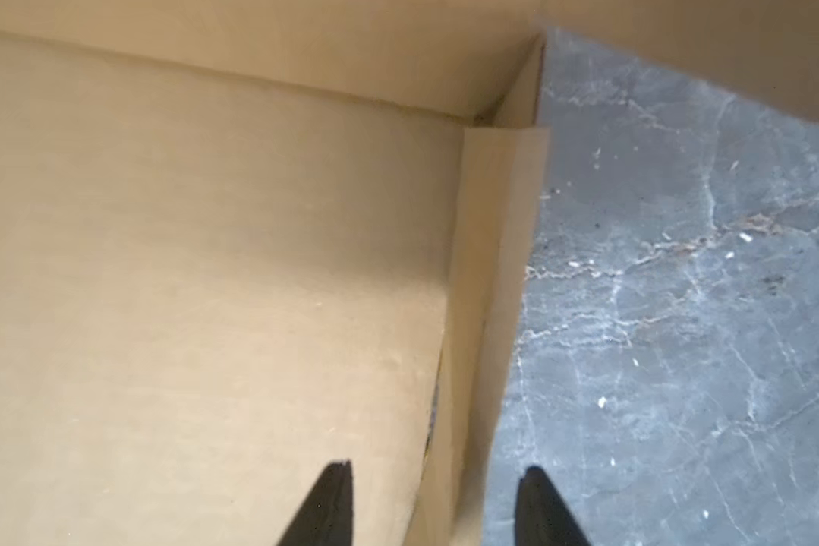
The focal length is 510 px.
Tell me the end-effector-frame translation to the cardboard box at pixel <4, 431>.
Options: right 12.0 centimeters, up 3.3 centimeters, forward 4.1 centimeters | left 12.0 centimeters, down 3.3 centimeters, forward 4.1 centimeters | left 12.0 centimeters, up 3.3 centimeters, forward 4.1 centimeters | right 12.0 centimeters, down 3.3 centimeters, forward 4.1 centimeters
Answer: left 12.0 centimeters, down 3.3 centimeters, forward 4.1 centimeters
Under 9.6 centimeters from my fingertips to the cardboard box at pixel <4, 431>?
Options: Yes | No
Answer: No
